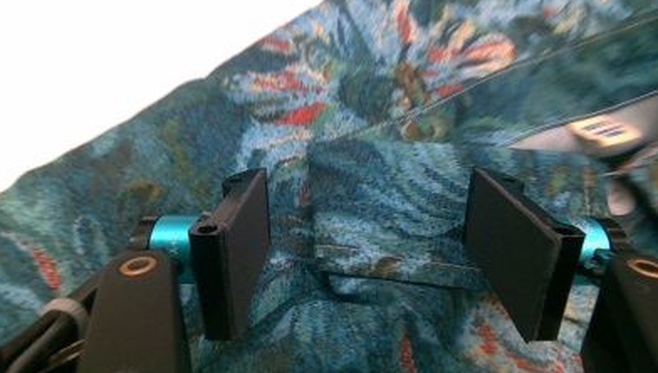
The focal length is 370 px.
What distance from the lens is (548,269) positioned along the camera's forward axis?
0.219ft

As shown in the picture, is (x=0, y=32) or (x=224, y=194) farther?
(x=0, y=32)

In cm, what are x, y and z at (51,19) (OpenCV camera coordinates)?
(-10.8, -6.5, 14.3)

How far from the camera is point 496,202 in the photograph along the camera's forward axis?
0.085 meters

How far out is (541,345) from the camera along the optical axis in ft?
0.308

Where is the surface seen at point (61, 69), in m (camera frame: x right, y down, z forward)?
(-0.098, -0.043, 0.134)

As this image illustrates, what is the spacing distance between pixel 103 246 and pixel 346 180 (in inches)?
2.74

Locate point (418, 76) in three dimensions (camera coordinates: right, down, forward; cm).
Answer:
(3.4, -4.1, 13.7)

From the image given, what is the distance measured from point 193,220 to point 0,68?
11.3cm

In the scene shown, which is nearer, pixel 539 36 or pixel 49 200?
pixel 49 200

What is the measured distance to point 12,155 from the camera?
12.0 centimetres

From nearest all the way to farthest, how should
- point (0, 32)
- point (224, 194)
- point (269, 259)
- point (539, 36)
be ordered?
point (224, 194) → point (269, 259) → point (0, 32) → point (539, 36)

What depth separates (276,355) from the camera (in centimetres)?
10.2

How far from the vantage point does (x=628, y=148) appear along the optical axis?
0.335 feet

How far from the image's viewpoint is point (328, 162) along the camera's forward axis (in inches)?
4.34

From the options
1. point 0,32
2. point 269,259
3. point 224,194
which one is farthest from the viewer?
point 0,32

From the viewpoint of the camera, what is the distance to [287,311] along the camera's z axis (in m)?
0.107

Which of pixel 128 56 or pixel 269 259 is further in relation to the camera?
pixel 128 56

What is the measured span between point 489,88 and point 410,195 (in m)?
0.058

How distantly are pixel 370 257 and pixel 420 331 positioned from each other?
1.21 inches

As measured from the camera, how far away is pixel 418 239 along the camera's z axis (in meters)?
0.099

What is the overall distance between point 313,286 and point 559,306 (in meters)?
0.065
